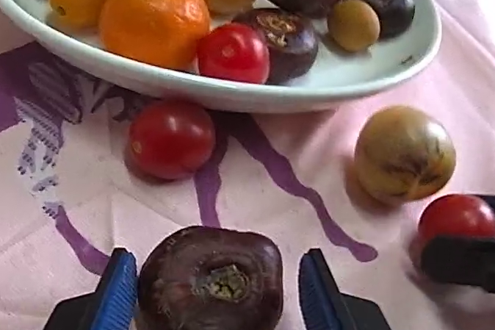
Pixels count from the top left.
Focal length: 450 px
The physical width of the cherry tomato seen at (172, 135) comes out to 3.0 centimeters.
